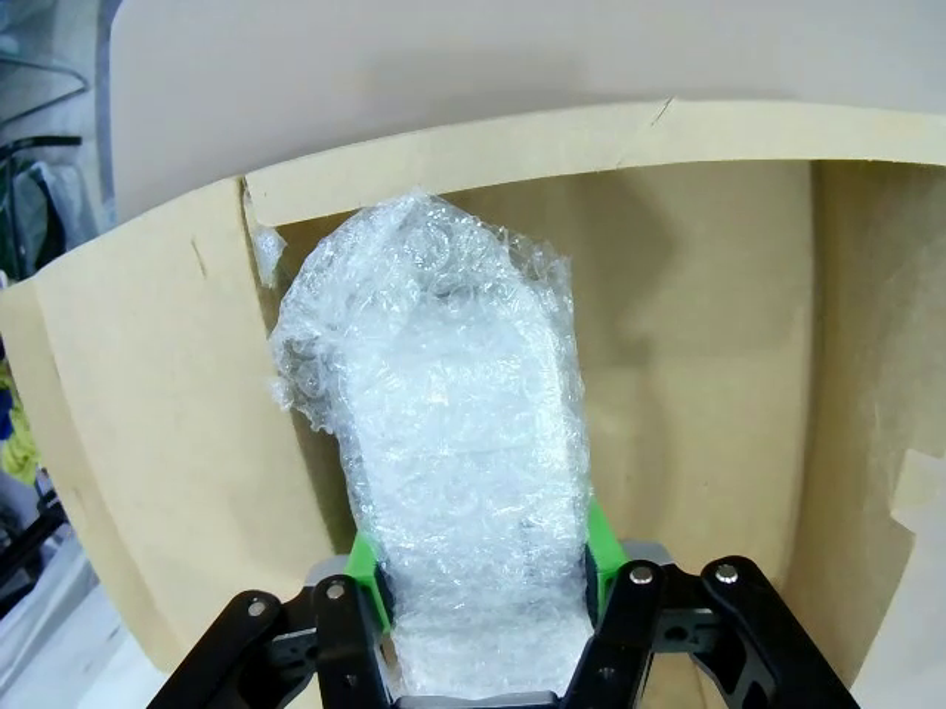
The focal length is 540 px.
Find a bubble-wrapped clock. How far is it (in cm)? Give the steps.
Location: (442, 443)
Endpoints: (342, 458), (584, 431)
Apparent span = sqrt((584 - 342)^2 + (458 - 431)^2) = 244 px
Actual span ≈ 5.4 cm
Depth = focal length * actual span / apparent span = 540 * 5.4 / 244 = 12.0 cm
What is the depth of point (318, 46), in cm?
17.5
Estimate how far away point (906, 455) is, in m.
0.139
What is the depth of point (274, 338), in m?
0.110
